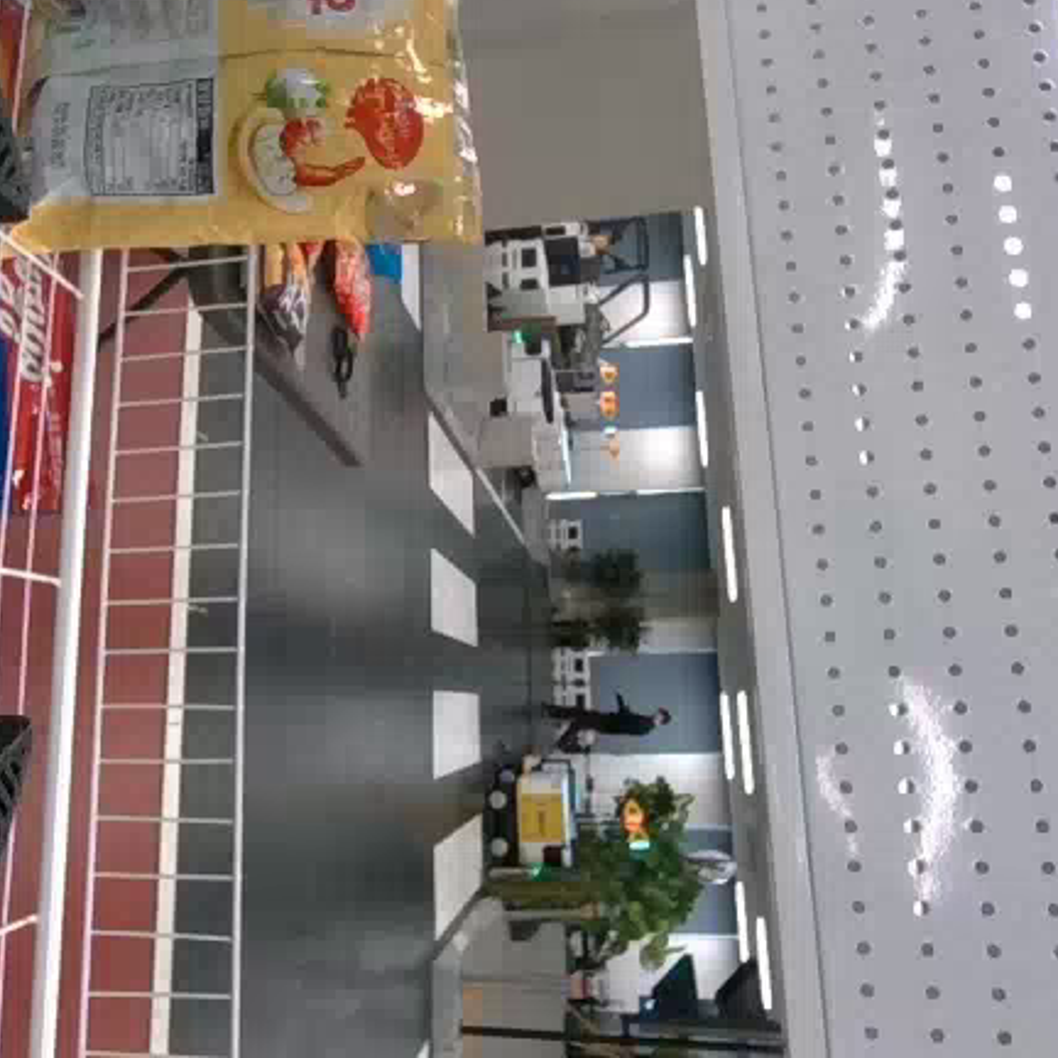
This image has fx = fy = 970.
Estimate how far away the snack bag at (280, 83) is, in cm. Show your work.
True span ≈ 21.2 cm
Edges: (27, 88), (461, 80)
Span in the image = √((461 − 27)² + (88 − 80)²) = 434 px
Distance = focal length × true span / span in the image = 970 × 21.2 / 434 = 47.4 cm
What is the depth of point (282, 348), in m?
1.348
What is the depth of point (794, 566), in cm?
43.1
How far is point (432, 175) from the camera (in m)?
0.451
